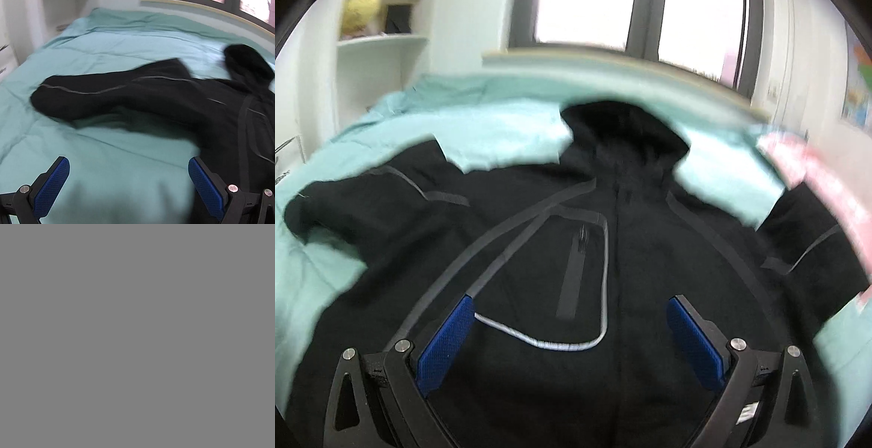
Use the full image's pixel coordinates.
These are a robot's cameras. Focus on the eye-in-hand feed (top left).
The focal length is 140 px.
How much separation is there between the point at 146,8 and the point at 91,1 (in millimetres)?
413

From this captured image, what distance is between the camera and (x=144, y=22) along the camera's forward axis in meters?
0.703

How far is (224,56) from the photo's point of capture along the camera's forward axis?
1.453ft

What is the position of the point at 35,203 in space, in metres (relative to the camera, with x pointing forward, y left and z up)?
(0.050, 0.053, -0.048)

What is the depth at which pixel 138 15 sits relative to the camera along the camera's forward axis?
729 millimetres

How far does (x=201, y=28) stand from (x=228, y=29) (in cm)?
23.0

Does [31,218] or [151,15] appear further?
[151,15]

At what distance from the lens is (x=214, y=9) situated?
64.5 centimetres

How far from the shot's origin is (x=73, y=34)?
1.714ft

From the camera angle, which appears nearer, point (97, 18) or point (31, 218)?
point (31, 218)

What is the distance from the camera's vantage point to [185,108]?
18.9 cm

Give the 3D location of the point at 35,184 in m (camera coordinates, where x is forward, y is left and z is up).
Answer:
(0.061, 0.059, -0.042)

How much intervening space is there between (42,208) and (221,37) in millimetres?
925

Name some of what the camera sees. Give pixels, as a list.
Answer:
- jacket (203, 107)
- teal bedspread (98, 143)

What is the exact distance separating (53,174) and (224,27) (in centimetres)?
104.2

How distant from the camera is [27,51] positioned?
43.5cm

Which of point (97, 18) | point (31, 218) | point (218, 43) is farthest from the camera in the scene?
point (97, 18)

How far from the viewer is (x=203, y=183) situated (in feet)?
0.254
